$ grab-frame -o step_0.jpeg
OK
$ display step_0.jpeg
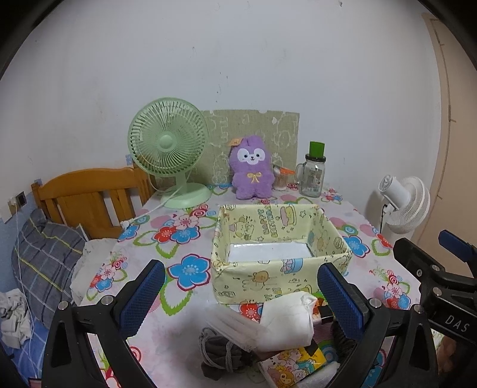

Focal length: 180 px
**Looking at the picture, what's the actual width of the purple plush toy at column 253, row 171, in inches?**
Probably around 5.3 in.

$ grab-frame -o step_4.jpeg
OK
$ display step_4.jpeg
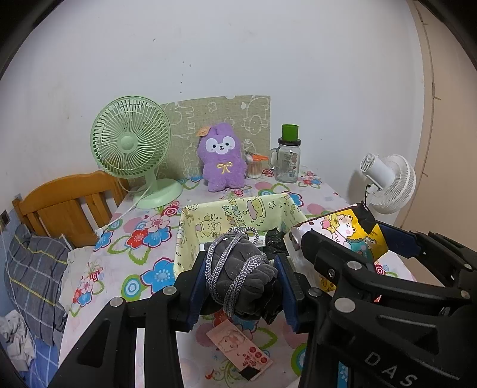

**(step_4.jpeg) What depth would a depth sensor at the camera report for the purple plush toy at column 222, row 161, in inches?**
Somewhere near 20.7 in.

